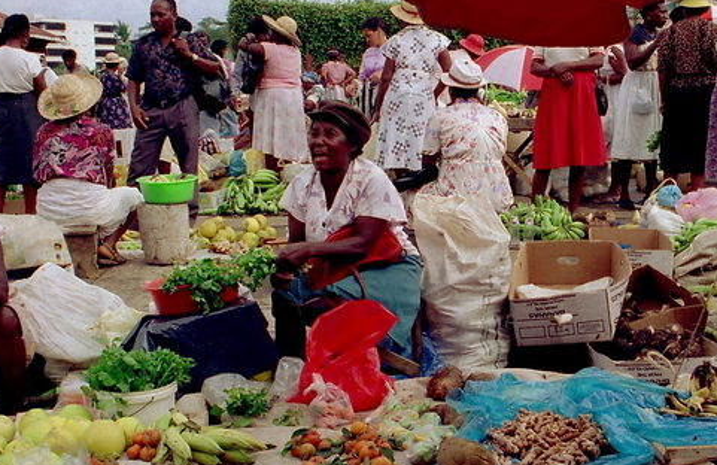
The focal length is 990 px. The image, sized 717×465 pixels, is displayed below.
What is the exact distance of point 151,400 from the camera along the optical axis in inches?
171

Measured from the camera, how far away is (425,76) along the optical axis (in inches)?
349

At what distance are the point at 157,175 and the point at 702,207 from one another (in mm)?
4466

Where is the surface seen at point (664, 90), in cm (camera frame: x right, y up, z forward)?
(264, 123, 846)

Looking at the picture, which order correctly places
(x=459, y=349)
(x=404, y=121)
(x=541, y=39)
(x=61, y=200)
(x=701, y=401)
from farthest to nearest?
(x=404, y=121), (x=61, y=200), (x=459, y=349), (x=701, y=401), (x=541, y=39)

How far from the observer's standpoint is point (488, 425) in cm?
419

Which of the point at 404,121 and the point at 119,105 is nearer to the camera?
the point at 404,121

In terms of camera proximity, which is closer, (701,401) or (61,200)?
(701,401)

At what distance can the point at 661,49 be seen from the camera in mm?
8474

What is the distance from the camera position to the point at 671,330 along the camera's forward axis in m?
5.23

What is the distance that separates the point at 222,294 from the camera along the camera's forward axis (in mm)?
4979

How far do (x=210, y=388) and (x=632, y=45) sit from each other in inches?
282

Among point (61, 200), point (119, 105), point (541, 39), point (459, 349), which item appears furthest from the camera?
point (119, 105)

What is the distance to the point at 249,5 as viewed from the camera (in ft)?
97.7

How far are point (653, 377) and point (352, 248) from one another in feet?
5.21

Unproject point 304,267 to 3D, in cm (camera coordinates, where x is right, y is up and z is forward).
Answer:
(-28, -18, 519)

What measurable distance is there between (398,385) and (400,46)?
4.66m

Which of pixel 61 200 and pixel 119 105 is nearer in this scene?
pixel 61 200

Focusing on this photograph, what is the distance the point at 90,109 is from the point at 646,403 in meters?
4.78

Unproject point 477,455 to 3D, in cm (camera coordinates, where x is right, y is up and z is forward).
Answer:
(45, -83, 369)

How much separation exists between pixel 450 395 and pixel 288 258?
1.07m

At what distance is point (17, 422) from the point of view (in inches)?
163

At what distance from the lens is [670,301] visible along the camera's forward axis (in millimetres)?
5749
